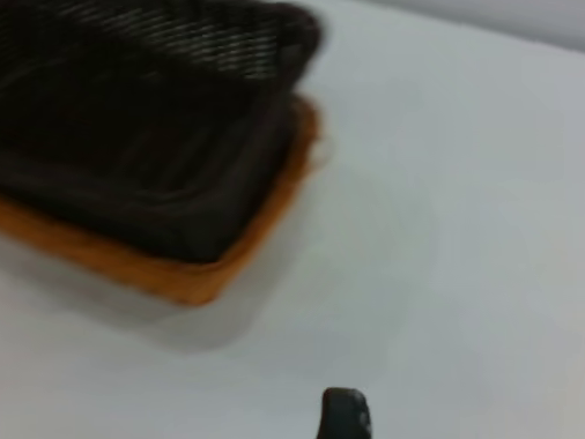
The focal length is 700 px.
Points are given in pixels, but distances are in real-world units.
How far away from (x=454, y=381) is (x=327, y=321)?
0.105 m

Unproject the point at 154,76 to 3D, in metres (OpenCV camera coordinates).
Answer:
(-0.126, -0.130, 0.644)

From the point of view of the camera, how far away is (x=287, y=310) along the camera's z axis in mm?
552

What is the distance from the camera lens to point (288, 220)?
60.5 cm

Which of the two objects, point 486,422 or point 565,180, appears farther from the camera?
point 565,180

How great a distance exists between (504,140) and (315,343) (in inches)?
11.60

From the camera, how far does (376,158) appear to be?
65.7 centimetres

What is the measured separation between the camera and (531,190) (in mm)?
653

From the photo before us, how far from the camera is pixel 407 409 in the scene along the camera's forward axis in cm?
51.5

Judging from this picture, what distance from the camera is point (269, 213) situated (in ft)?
1.649

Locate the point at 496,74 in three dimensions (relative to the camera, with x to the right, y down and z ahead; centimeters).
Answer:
(21.0, -15.0, 74.6)

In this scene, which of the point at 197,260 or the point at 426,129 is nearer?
the point at 197,260

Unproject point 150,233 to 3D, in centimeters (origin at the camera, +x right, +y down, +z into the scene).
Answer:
(-9.0, 0.9, 44.4)

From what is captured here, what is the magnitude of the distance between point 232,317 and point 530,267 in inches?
10.04

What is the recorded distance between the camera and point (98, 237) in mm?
486

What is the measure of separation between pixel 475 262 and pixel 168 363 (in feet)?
0.882

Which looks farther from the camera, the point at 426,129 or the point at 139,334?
the point at 426,129

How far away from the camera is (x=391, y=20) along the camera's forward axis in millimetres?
786

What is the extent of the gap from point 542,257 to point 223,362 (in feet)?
0.945

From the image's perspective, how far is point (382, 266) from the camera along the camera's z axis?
58.5 cm

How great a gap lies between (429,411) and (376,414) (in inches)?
1.55
